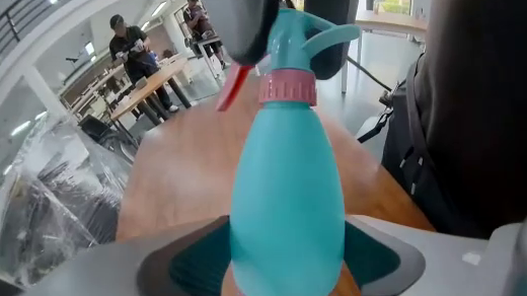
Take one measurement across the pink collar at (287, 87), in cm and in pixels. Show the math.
Physical size ≈ 3.4 cm
Endpoints: (260, 87), (315, 88)
Apparent size = √((315 − 260)² + (88 − 87)²) = 55 px
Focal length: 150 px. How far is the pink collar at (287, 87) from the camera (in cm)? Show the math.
Distance = focal length × physical size / apparent size = 150 × 3.4 / 55 = 9.3 cm
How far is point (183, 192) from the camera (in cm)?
26.6
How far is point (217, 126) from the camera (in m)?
0.382
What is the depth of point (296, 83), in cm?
8.5
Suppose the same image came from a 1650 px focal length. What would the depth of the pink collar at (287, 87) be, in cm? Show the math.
Distance = focal length × physical size / apparent size = 1650 × 3.4 / 55 = 102.0 cm
